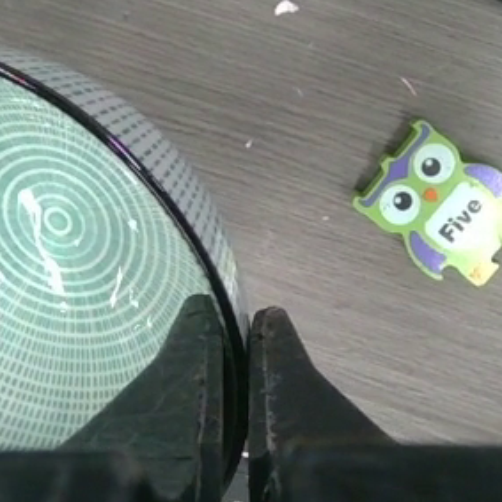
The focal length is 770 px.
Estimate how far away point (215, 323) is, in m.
0.125
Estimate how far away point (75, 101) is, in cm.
11.5
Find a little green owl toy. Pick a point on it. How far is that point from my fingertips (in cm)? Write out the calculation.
Where the fingertips would meet: at (241, 323), depth: about 14.9 cm
Little green owl toy: at (435, 197), depth: about 33.3 cm
Forward = object depth - fingertip depth = 33.3 - 14.9 = 18.4 cm
Right of the fingertips: about 8.1 cm
Down from the fingertips: about -3.2 cm
Total distance = sqrt(forward^2 + right^2 + down^2) = sqrt(18.4^2 + 8.1^2 + (-3.2)^2) = 20.4 cm
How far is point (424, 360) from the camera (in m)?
0.366
